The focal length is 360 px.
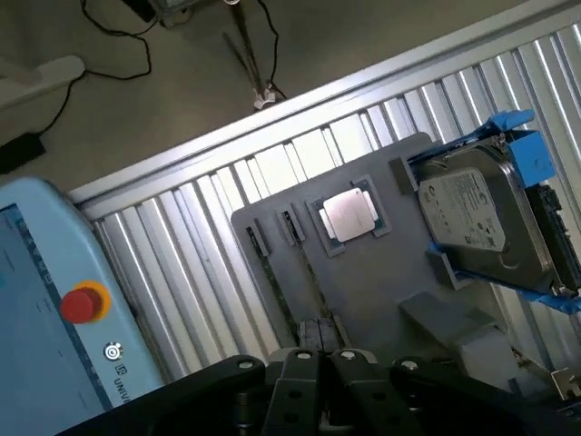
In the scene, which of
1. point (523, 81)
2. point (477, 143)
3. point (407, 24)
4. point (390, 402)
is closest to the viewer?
point (390, 402)

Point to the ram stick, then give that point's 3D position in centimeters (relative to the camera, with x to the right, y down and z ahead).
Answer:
[314, 278], at (2.4, 5.4, 34.3)

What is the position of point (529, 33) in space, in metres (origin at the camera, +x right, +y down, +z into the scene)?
(0.235, -0.185, 0.346)

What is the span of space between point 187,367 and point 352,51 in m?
1.094

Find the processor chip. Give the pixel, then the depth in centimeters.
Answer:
(350, 215), 32.9 centimeters

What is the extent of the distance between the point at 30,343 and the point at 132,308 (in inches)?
3.66

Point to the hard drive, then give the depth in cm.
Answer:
(490, 218), 23.0 cm

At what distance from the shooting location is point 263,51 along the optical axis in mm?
1158

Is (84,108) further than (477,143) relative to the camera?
Yes

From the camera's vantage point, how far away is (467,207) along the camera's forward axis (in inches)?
9.92

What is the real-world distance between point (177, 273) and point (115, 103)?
1.048 metres

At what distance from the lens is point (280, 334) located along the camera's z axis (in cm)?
35.2

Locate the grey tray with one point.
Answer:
(381, 300)

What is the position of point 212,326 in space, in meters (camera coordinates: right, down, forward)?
(-0.077, 0.104, 0.357)

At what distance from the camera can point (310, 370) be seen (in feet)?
0.324

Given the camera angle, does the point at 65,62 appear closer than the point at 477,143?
No

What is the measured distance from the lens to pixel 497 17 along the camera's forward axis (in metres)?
0.343

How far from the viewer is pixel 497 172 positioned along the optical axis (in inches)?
8.01

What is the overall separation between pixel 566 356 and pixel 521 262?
219 mm

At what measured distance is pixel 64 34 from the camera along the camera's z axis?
3.845 feet

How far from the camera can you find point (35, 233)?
31.1 cm
